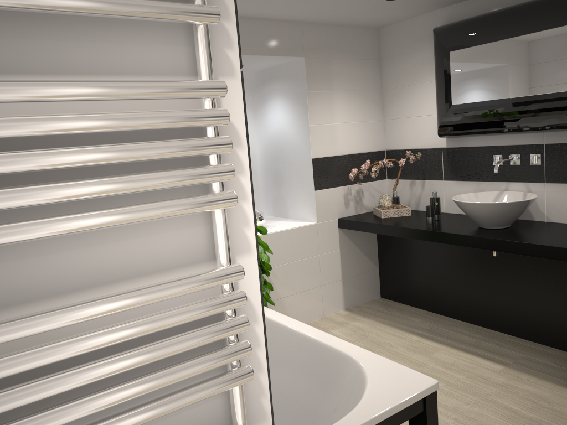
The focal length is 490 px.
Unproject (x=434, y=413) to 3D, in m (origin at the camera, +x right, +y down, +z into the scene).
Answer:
(0.55, 0.78, 1.77)

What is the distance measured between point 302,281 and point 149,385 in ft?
12.0

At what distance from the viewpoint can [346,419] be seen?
5.17 ft

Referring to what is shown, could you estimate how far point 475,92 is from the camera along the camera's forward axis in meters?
3.54

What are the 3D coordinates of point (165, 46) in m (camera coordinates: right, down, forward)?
(-0.15, -0.19, 0.61)

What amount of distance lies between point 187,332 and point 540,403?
284cm

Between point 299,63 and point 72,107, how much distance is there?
374 cm

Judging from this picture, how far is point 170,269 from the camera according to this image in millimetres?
630

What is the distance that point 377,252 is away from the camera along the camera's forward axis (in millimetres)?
4681

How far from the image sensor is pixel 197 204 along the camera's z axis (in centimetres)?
59

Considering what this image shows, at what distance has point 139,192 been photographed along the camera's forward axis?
1.97ft

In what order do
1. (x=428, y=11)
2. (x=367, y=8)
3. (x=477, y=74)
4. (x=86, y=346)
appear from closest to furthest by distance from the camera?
(x=86, y=346)
(x=477, y=74)
(x=367, y=8)
(x=428, y=11)

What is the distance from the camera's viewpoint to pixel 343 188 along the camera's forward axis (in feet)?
14.4

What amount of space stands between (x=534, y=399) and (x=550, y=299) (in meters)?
0.84

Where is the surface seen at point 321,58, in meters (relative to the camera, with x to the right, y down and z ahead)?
(0.33, -1.17, 4.18)

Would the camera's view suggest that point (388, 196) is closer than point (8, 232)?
No

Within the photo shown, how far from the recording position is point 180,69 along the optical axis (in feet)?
2.05

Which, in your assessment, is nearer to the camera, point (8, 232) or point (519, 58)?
point (8, 232)

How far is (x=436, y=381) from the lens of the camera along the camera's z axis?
1768 millimetres

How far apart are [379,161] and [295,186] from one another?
2.51ft

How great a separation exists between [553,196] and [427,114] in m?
1.24

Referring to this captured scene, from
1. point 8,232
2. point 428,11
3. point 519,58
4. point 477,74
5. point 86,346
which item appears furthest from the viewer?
point 428,11
